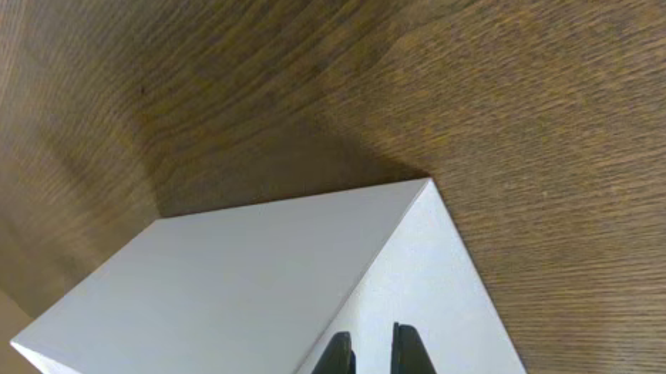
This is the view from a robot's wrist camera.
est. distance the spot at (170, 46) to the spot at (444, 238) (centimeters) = 12.5
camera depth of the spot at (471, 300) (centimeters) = 15.9
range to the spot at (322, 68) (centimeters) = 14.6
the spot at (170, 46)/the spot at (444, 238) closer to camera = spot at (444, 238)
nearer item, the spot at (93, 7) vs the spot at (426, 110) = spot at (426, 110)
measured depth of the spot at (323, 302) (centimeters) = 12.1
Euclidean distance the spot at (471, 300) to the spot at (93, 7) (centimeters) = 18.7
